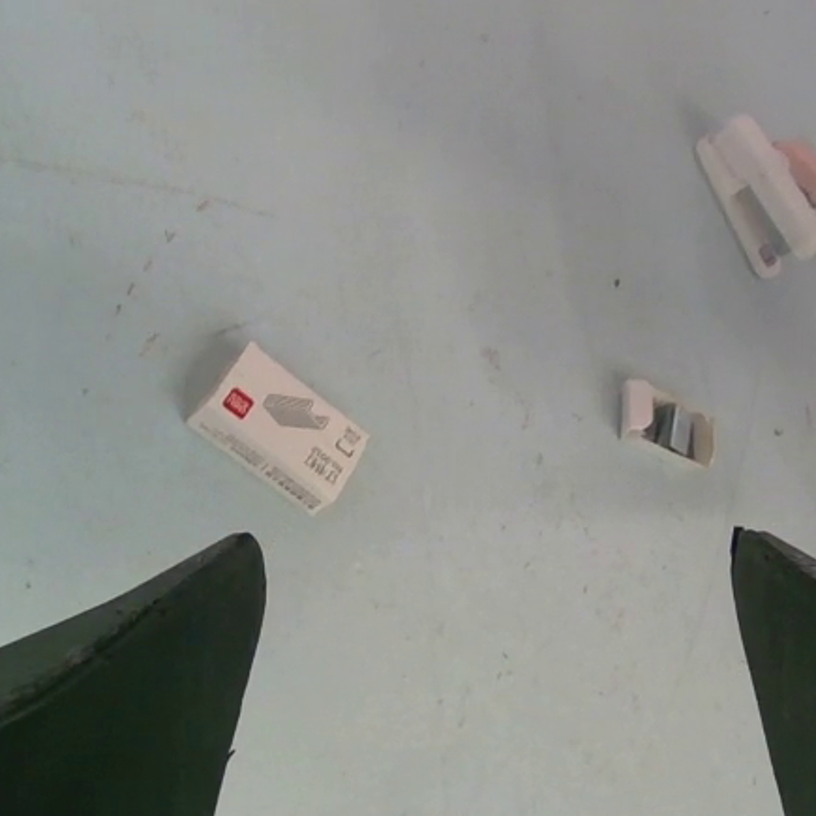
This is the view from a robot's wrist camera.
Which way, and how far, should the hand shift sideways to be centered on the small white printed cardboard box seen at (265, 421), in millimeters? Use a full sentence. In the left-right direction, the small white printed cardboard box seen at (265, 421) is displaced from the claw by 78 mm left.
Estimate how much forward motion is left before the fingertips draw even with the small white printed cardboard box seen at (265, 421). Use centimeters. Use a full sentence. The remaining forward travel before the fingers are even with the small white printed cardboard box seen at (265, 421) is 9.8 cm.
